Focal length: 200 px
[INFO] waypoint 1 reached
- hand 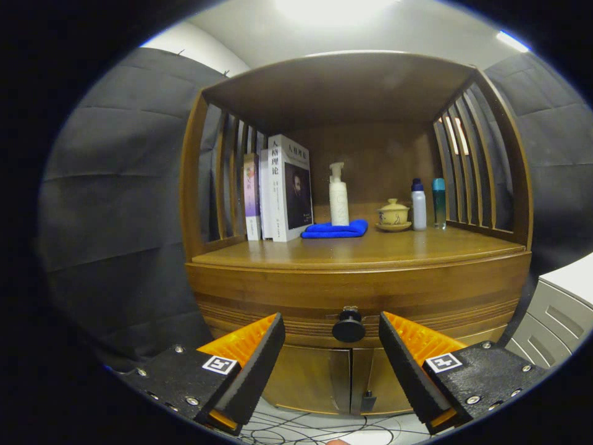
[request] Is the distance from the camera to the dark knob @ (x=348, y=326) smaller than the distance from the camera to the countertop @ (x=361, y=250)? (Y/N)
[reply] Y
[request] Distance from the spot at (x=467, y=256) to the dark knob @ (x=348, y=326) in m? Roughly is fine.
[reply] about 0.18 metres
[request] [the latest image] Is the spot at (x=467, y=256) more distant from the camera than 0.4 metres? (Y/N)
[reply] N
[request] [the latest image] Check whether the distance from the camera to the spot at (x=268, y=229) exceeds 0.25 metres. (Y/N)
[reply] Y
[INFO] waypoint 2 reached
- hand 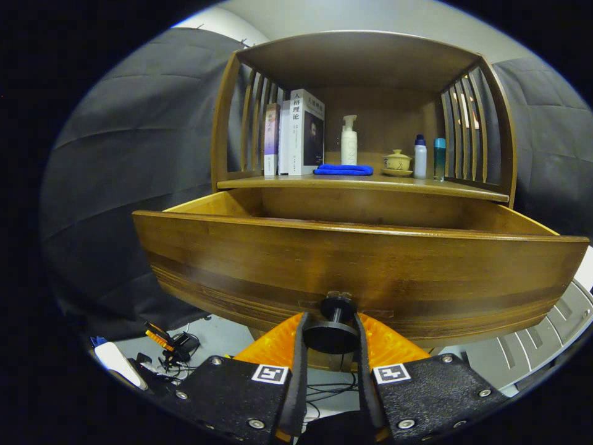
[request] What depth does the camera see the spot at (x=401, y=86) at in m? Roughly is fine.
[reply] about 0.46 metres
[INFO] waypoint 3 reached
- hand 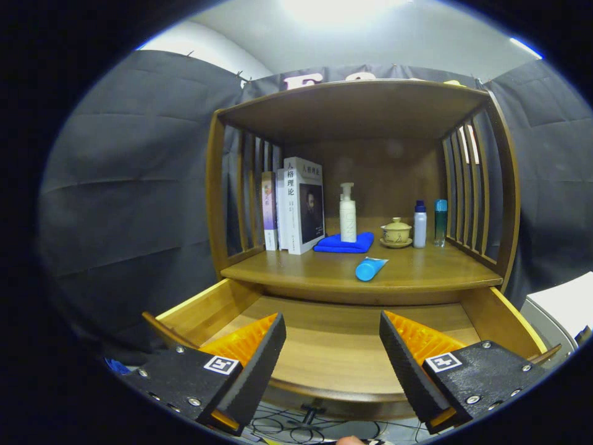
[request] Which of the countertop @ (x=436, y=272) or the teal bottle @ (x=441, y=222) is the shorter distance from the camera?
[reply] the countertop
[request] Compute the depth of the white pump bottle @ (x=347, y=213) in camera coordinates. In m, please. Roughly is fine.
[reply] about 0.52 metres
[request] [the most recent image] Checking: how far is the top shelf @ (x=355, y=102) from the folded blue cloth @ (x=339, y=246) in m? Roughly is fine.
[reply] about 0.38 metres
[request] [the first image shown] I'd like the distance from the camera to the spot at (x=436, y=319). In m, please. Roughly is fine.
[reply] about 0.18 metres
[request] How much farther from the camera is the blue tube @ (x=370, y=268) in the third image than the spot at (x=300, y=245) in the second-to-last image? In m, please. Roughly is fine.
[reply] 0.16 metres
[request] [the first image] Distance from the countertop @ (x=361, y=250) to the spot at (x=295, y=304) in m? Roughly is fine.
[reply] about 0.13 metres
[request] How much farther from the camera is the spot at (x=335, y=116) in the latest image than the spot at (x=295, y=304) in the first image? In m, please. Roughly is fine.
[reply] 0.16 metres
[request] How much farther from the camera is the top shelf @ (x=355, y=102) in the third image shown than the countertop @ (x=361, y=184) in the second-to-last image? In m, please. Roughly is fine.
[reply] 0.04 metres
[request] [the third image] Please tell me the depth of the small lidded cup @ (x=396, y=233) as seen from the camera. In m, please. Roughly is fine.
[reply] about 0.46 metres
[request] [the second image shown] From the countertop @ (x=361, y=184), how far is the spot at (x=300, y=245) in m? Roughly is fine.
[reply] about 0.19 metres
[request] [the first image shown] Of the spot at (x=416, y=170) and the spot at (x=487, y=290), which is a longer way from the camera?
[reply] the spot at (x=416, y=170)
